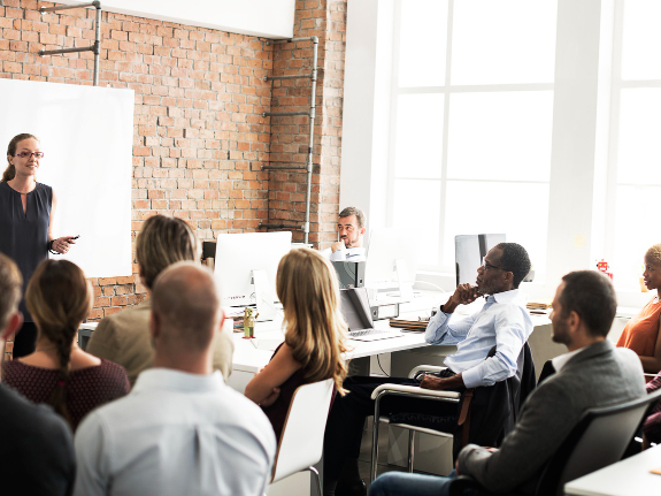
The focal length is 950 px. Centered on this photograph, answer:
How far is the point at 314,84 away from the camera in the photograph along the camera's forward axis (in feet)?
26.3

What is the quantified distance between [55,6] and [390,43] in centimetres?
313

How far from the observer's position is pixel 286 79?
823 centimetres

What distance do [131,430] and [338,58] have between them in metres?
6.79

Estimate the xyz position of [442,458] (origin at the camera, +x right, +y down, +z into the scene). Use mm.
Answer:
(576, 1095, 5050)

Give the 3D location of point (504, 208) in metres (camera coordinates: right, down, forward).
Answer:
(1.43, -0.32, 8.07)

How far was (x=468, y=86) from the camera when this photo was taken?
320 inches

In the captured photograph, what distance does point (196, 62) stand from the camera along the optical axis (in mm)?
7572

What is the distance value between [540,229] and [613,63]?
1.39 meters

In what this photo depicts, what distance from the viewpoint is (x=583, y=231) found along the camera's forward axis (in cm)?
738

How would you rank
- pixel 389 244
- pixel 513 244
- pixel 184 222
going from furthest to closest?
1. pixel 389 244
2. pixel 513 244
3. pixel 184 222

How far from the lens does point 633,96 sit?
7446mm

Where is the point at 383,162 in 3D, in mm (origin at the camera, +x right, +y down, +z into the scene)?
(462, -753, 8532)

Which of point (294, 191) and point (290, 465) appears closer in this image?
point (290, 465)

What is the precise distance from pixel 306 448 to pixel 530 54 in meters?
5.31

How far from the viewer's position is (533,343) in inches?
255

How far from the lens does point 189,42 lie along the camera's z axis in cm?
750

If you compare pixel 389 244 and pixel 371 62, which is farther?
pixel 371 62

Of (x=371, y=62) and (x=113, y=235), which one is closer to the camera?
(x=113, y=235)

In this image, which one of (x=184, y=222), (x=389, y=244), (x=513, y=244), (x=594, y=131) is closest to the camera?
(x=184, y=222)

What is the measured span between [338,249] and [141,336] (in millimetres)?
4174

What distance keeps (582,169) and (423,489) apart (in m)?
4.89

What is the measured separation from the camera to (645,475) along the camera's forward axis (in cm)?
259
